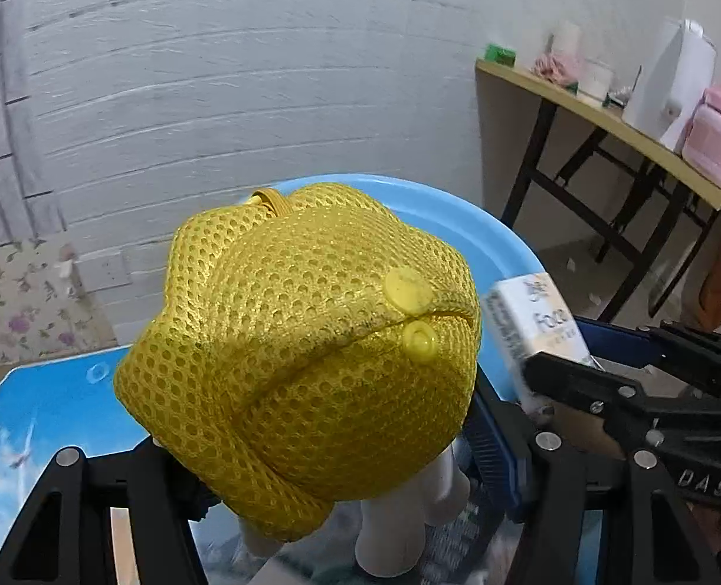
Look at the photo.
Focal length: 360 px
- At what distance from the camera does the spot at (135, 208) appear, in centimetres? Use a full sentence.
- In camera coordinates, the spot at (135, 208) has a depth of 58 centimetres.
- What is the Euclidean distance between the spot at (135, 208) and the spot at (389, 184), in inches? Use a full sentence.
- The spot at (389, 184) lies at a distance from the spot at (135, 208) of about 20 inches.
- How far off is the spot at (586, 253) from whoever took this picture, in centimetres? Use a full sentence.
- The spot at (586, 253) sits 146 centimetres from the camera.
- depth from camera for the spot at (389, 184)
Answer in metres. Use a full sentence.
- The spot at (389, 184) is at a depth of 0.33 metres.
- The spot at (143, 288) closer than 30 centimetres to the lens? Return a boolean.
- False
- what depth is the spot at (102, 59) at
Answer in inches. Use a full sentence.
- The estimated depth of the spot at (102, 59) from the camera is 15 inches.
